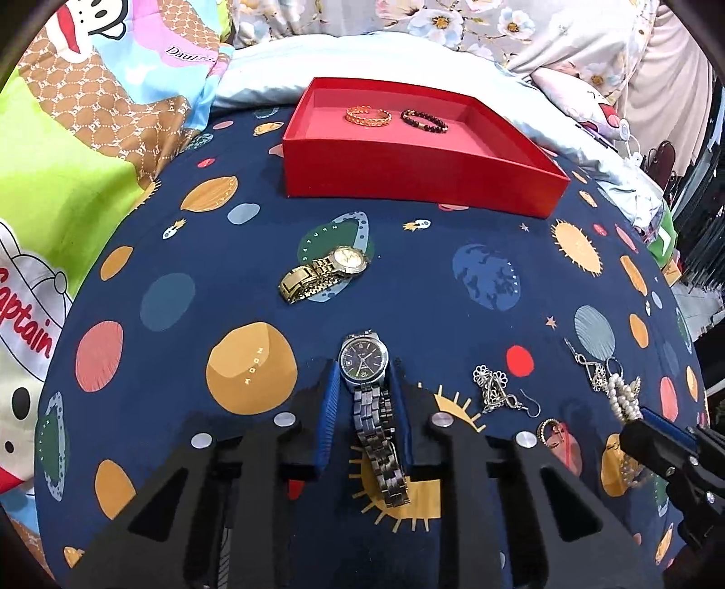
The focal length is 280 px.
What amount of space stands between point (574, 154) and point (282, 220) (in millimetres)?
555

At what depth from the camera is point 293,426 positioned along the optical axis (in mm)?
72

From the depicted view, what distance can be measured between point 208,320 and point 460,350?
136 mm

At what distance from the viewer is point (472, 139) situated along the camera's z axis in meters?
0.313

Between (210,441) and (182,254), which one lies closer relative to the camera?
(210,441)

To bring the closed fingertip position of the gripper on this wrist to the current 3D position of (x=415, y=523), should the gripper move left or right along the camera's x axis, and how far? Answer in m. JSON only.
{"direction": "right", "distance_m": 0.023}

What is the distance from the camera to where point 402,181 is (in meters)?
0.189

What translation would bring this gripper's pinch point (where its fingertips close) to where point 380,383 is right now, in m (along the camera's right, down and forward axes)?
(0.008, 0.003, -0.018)

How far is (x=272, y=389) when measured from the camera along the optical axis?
0.118 metres

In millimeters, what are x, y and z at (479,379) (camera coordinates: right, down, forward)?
(61, 44, 131)

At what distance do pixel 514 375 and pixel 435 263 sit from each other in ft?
0.276

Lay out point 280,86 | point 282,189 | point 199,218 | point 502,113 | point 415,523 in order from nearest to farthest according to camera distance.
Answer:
point 415,523
point 199,218
point 282,189
point 280,86
point 502,113

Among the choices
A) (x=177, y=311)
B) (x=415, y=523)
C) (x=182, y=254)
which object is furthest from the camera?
(x=182, y=254)

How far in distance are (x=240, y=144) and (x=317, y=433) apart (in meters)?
0.299

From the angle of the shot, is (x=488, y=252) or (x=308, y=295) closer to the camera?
(x=308, y=295)

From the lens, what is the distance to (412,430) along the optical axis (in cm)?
7.3

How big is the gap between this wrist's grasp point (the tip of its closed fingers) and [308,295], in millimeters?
48

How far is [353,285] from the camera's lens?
156mm

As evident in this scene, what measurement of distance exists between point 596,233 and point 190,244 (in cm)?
39.6

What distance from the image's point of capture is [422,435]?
71mm

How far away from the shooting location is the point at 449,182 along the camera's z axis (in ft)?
0.626

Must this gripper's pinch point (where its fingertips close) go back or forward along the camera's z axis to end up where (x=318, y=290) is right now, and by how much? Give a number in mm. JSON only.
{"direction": "forward", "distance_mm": 21}

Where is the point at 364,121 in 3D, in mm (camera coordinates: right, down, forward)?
(2, -209, 291)

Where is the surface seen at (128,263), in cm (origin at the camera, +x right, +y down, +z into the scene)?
(-17.1, -2.2, 14.9)

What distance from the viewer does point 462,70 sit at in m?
0.653

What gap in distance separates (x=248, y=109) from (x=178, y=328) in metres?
0.368

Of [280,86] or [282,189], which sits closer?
[282,189]
